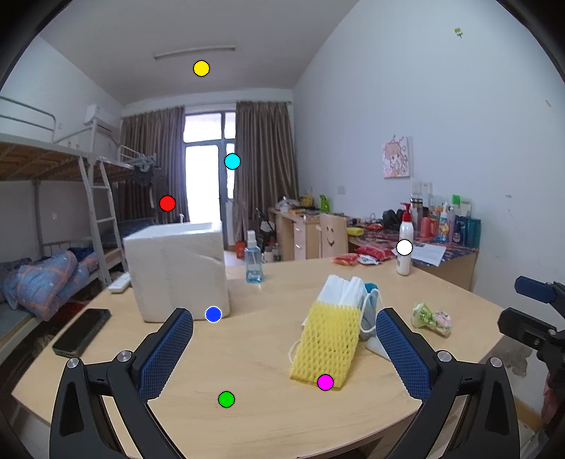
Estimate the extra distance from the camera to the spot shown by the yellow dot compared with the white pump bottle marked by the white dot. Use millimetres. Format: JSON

{"answer_mm": 1845}

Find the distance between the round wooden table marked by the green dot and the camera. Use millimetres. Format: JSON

{"answer_mm": 194}

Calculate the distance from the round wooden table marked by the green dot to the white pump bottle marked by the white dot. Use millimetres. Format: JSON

{"answer_mm": 538}

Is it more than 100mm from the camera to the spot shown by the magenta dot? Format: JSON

{"answer": true}

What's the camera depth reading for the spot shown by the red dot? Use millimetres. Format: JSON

{"answer_mm": 3352}

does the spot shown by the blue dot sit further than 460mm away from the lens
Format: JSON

{"answer": false}

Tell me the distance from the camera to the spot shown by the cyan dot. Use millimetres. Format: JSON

{"answer_mm": 3645}

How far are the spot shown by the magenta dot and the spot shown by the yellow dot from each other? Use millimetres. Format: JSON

{"answer_mm": 3876}

